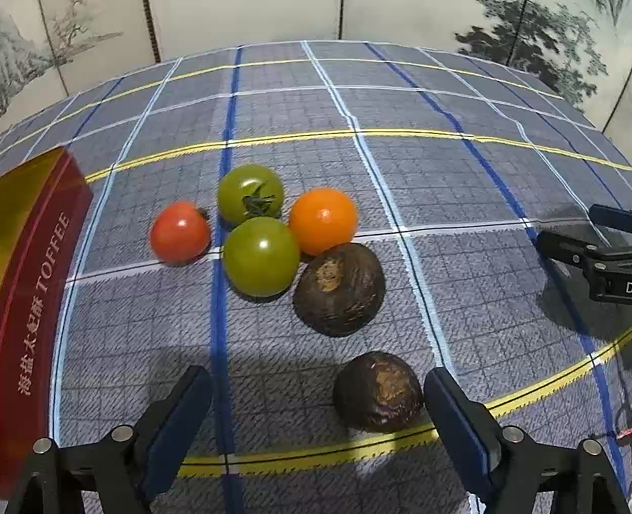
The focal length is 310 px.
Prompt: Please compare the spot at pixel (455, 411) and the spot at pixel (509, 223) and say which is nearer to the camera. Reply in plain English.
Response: the spot at pixel (455, 411)

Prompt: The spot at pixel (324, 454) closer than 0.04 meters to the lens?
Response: Nope

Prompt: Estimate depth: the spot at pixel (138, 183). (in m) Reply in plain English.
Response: 0.207 meters.

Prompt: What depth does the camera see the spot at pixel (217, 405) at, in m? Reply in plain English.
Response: It's roughly 0.118 meters from the lens.

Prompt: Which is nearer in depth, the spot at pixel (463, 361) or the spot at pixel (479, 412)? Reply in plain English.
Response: The spot at pixel (479, 412) is closer.

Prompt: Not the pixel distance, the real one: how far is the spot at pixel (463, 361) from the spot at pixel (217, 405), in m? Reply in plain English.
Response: Best guess: 0.116 meters.

